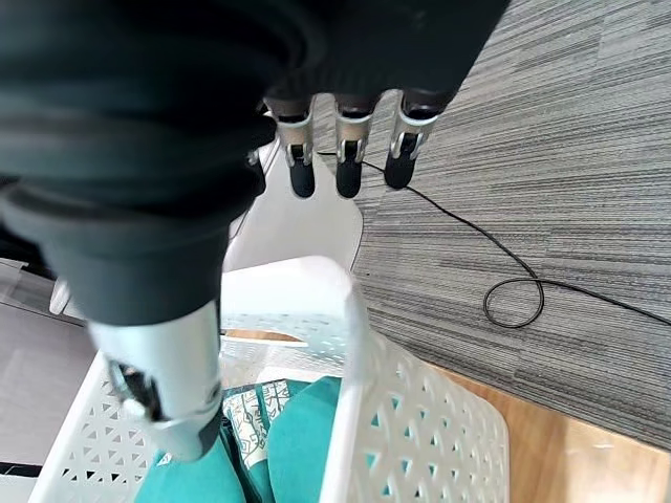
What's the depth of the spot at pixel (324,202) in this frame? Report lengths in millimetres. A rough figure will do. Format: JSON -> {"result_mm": 812}
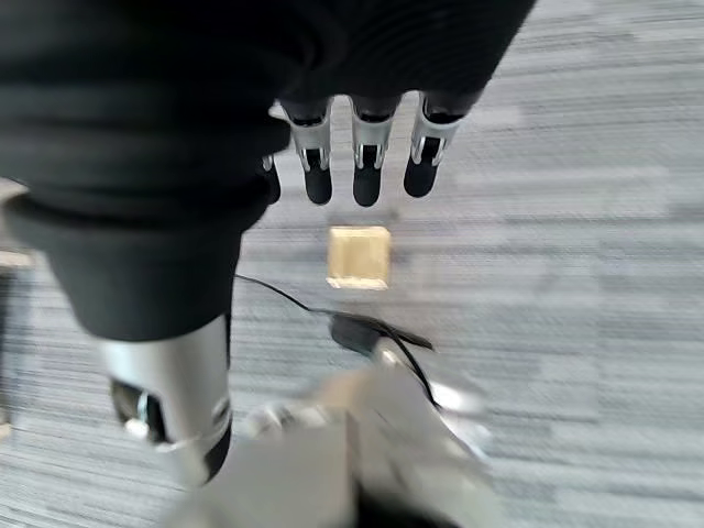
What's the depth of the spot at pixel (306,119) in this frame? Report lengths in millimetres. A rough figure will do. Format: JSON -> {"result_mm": 129}
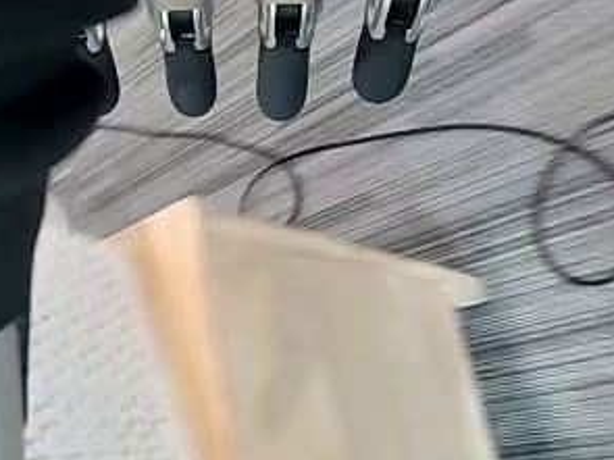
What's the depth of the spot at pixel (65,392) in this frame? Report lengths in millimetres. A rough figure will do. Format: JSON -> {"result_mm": 270}
